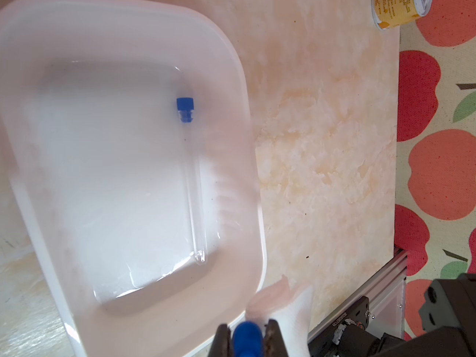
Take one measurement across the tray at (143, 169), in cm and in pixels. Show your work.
Actual size ≈ 16.2 cm
Opposite edges: (21, 212), (252, 131)
Size in the image = √((252 - 21)² + (212 - 131)²) = 245 px
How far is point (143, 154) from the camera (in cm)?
22.5
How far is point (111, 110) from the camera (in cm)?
20.5
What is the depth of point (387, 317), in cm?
61.7
